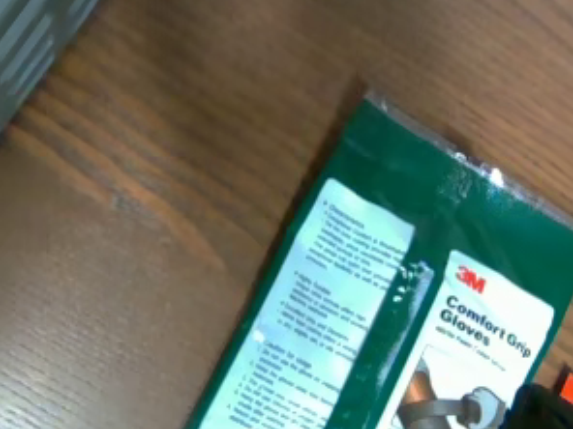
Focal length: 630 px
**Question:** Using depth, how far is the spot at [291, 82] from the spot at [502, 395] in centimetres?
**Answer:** In the real scene, the spot at [291, 82] and the spot at [502, 395] are separated by 17.7 centimeters, point to point.

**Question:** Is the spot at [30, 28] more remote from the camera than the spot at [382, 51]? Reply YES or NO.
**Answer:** NO

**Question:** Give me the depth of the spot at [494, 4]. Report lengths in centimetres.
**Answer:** The spot at [494, 4] appears at a camera distance of 34.5 centimeters.

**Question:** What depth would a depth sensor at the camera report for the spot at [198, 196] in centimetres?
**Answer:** In camera coordinates, the spot at [198, 196] has a depth of 29.5 centimeters.

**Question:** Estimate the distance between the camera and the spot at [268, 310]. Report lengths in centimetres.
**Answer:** The spot at [268, 310] is at a depth of 28.6 centimeters.

